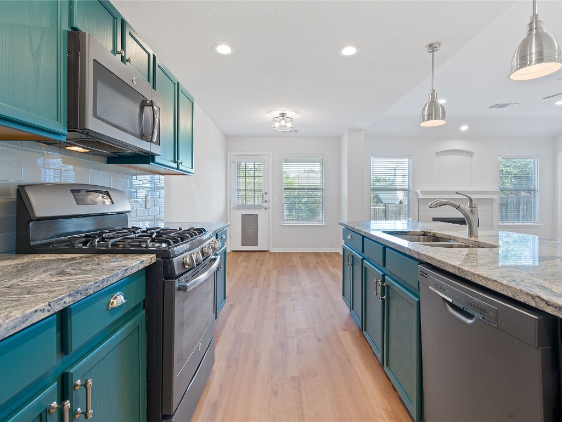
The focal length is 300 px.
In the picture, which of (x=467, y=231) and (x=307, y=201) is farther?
(x=307, y=201)

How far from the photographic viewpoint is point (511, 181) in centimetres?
637

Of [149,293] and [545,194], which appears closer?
[149,293]

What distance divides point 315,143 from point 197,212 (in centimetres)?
320

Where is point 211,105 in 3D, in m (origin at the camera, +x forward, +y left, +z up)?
(4.14, 0.97, 1.46)

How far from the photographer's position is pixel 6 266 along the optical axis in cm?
100

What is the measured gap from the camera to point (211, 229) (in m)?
2.26

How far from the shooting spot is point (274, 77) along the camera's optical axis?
10.3 ft

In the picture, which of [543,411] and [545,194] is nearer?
[543,411]

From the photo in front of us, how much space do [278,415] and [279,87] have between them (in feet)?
10.3

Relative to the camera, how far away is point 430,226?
2.38 meters

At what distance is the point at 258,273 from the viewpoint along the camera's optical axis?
446 centimetres

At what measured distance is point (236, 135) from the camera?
6.24 metres

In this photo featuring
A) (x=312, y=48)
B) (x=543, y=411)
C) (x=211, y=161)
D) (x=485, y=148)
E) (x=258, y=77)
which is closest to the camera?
(x=543, y=411)

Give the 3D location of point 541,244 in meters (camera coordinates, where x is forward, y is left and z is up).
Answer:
(1.44, -1.29, -0.16)

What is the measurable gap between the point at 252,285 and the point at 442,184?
482cm

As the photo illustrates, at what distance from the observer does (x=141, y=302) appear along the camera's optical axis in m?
1.18

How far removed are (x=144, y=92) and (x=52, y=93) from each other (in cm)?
67

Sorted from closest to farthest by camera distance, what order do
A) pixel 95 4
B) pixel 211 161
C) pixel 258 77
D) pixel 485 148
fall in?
pixel 95 4 < pixel 258 77 < pixel 211 161 < pixel 485 148

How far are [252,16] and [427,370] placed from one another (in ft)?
7.62

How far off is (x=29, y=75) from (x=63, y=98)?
153 mm

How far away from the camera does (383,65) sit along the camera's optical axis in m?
2.78

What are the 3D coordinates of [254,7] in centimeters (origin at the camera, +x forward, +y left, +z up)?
(198, 17, 135)
